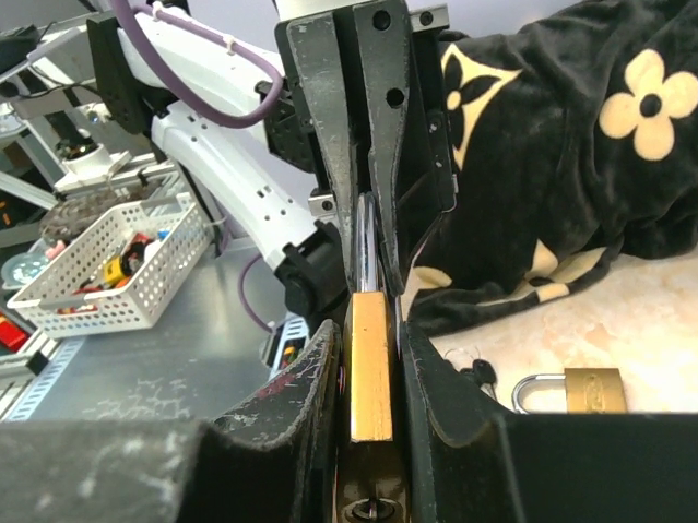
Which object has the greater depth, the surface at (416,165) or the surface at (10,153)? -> The surface at (10,153) is the farther one.
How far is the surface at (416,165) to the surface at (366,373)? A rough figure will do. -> Close to 141 mm.
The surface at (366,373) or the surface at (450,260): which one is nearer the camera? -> The surface at (366,373).
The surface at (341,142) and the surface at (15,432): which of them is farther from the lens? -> The surface at (341,142), it's more distant.
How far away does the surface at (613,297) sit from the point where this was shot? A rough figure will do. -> The surface at (613,297) sits about 511 mm away.
